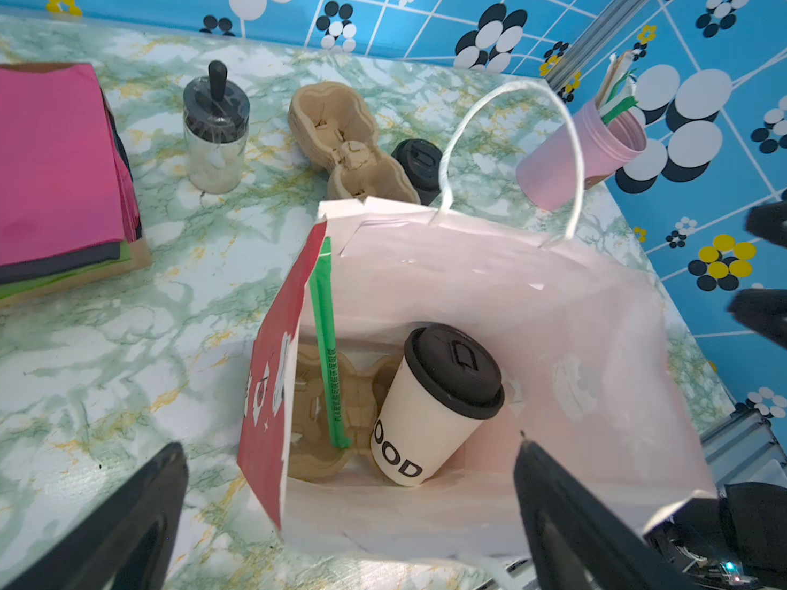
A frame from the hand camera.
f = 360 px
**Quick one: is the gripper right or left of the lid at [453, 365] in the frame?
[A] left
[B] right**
A

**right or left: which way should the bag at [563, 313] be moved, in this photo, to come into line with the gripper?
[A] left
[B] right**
A

